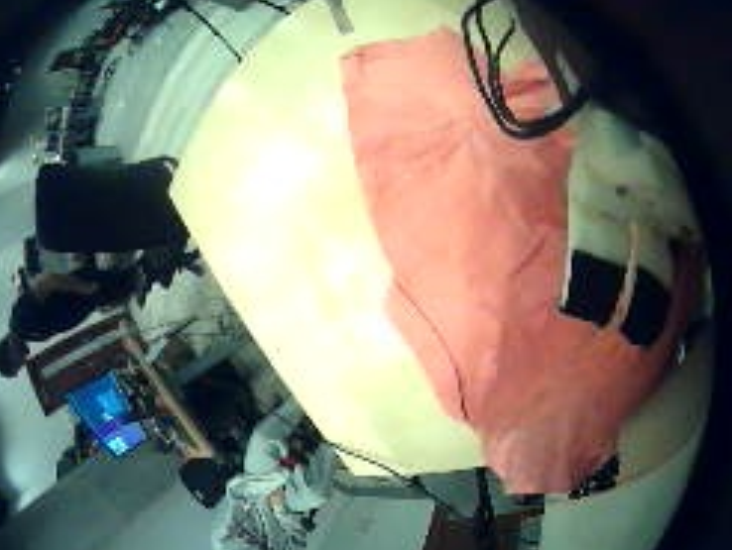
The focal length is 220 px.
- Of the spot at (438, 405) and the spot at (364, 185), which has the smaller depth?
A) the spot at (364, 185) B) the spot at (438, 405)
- A) the spot at (364, 185)
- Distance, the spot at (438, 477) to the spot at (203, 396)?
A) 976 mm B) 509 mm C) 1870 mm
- C) 1870 mm
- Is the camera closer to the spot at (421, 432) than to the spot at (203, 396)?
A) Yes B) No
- A) Yes
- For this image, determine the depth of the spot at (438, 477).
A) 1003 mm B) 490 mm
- B) 490 mm
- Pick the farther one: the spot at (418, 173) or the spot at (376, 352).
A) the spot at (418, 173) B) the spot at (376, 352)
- B) the spot at (376, 352)
